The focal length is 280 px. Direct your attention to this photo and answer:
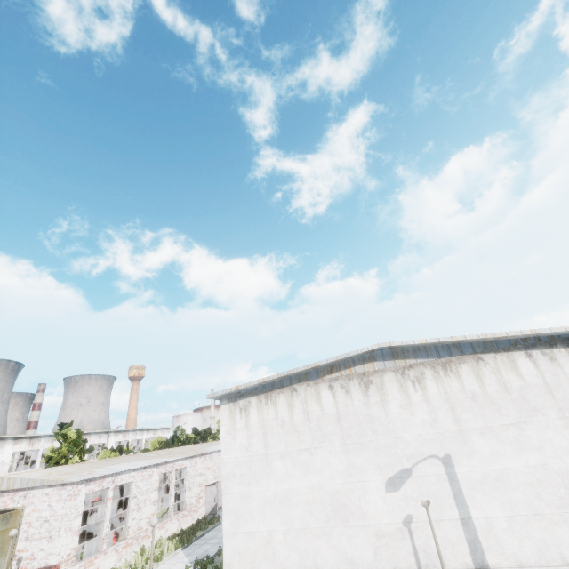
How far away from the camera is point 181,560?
1678 cm

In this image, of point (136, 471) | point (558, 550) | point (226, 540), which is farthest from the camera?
point (136, 471)

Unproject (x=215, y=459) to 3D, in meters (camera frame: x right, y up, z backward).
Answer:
(-7.11, -18.02, -29.34)

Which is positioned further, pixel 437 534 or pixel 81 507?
pixel 81 507

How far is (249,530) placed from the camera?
1172cm

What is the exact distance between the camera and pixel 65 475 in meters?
17.5

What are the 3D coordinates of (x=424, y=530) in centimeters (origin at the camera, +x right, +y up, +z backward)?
(501, -879, -1017)

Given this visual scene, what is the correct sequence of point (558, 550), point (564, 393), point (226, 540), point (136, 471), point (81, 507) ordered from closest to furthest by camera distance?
point (558, 550), point (564, 393), point (226, 540), point (81, 507), point (136, 471)

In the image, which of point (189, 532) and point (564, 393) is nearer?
point (564, 393)

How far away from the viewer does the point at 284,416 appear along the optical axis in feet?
42.9

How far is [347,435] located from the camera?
12.1 metres

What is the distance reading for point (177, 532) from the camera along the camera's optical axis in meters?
21.6

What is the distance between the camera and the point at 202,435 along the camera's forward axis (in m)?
56.8

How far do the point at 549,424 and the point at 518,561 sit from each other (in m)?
4.53

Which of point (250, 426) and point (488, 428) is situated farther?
point (250, 426)

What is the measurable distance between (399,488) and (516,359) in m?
6.87

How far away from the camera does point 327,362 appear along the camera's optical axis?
12898 millimetres

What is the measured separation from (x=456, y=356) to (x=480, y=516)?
5511mm

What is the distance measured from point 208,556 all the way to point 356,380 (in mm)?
14322

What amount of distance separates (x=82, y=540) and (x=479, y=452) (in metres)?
30.6

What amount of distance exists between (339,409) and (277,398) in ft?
9.47

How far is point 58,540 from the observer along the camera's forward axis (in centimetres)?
1504

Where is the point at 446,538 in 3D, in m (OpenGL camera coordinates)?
(5.66, -8.85, -9.92)
